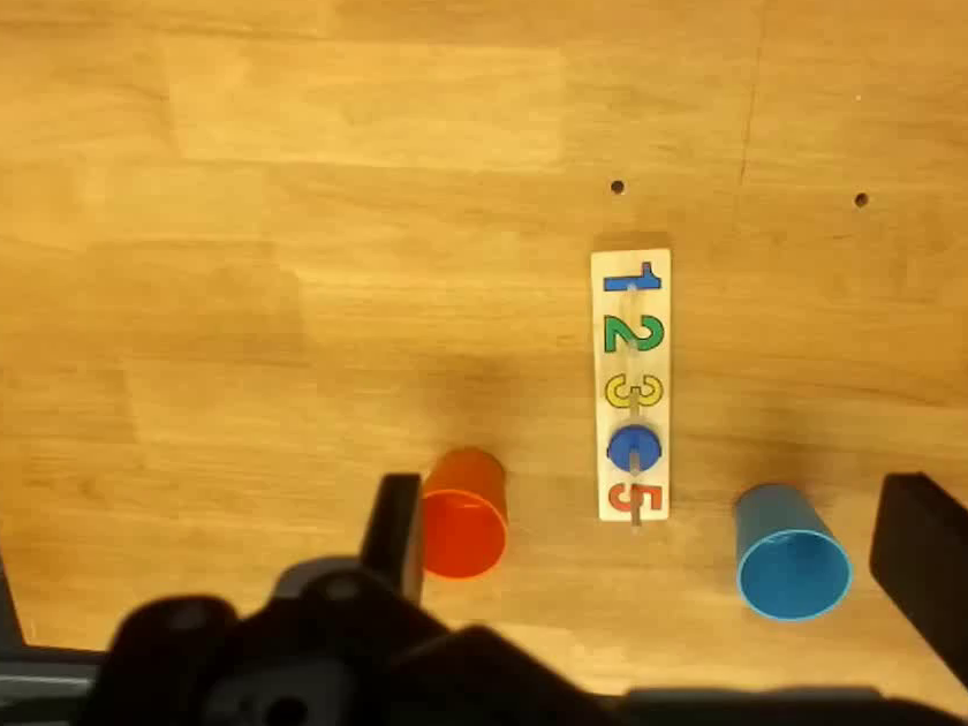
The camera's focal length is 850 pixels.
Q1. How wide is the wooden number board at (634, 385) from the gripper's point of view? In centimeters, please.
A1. Around 5.8 cm

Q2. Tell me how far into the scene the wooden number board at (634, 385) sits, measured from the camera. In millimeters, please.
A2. Around 620 mm

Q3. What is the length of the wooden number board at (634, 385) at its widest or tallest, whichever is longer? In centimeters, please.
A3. Around 21.2 cm

